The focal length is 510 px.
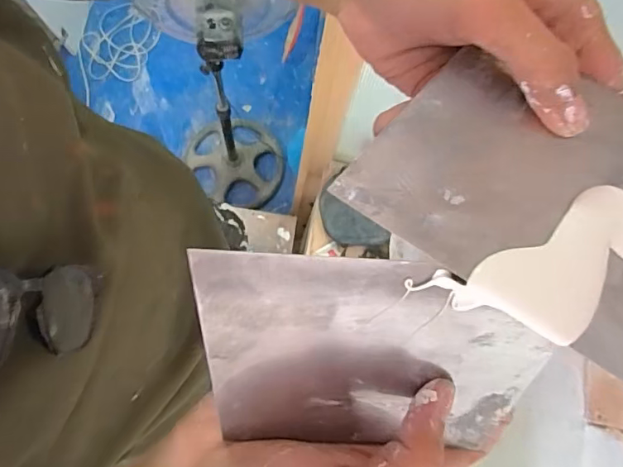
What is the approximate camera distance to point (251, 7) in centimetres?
122.0

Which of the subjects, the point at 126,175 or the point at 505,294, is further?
the point at 126,175

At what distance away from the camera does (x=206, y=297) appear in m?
0.17

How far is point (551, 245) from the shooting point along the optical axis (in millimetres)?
182

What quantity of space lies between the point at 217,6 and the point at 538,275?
44.02 inches

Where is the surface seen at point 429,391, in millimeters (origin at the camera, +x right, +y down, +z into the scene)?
(44, 59, 204)

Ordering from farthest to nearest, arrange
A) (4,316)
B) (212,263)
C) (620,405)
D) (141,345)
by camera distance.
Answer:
(620,405), (141,345), (4,316), (212,263)

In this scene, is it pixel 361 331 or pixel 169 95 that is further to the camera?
pixel 169 95

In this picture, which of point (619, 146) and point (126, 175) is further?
point (126, 175)

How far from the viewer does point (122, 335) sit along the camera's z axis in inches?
14.32

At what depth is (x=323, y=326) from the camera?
18.6 cm

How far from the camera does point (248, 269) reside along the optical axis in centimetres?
16.4

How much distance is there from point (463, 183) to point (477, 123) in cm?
2.6

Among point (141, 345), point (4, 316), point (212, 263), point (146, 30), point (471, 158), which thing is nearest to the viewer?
point (212, 263)

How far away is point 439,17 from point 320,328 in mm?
119

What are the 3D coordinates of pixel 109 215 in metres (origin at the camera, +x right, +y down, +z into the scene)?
(-0.129, -0.013, 0.319)

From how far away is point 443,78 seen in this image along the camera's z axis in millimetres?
192

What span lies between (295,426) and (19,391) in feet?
0.42

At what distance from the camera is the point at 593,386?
0.76 metres

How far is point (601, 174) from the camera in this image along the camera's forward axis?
0.19 m

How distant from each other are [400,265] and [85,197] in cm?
20.4

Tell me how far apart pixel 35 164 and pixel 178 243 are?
0.19 meters

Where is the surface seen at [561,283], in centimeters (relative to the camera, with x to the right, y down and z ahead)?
(8.3, 1.6, 17.9)
